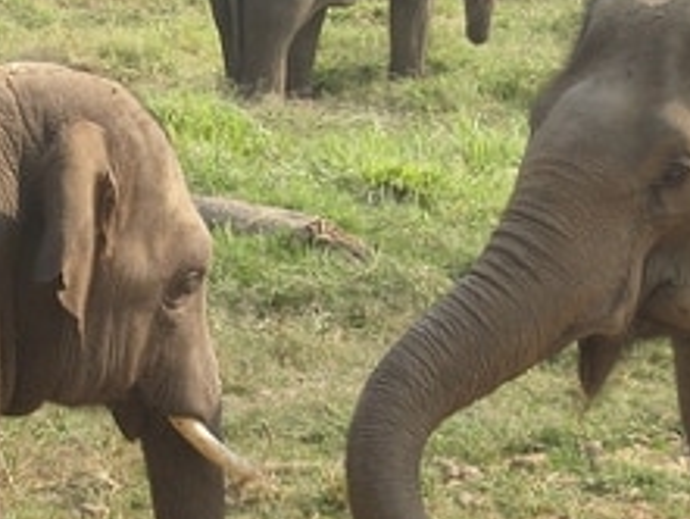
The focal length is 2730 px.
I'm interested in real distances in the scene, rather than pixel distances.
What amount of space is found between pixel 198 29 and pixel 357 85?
149cm

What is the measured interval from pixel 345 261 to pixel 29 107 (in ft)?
16.1

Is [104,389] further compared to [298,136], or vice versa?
[298,136]

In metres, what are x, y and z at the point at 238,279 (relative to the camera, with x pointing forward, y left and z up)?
(9.96, 0.39, -0.07)

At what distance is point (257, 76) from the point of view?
48.2 feet

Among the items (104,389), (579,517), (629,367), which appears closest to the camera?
(104,389)

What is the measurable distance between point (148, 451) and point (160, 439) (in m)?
0.04

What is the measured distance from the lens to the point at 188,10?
59.7 ft

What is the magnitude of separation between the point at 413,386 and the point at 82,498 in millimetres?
2628

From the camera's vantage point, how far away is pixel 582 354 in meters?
6.02

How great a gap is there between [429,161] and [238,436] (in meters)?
3.73

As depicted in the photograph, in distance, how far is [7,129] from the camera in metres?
5.30

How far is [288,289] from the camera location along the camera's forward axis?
9.84m

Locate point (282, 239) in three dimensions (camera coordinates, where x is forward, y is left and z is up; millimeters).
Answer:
(10348, 236, 77)

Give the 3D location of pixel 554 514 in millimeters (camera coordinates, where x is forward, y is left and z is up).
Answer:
(7982, -607, -740)

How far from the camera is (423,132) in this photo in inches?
527

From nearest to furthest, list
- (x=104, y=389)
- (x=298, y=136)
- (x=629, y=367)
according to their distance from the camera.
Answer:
(x=104, y=389) → (x=629, y=367) → (x=298, y=136)

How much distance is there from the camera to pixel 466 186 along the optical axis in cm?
1155

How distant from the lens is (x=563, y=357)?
9.48 meters

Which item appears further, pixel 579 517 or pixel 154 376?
pixel 579 517

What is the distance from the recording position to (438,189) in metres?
11.5

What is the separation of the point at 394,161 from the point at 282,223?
5.02ft

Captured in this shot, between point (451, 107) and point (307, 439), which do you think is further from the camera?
point (451, 107)
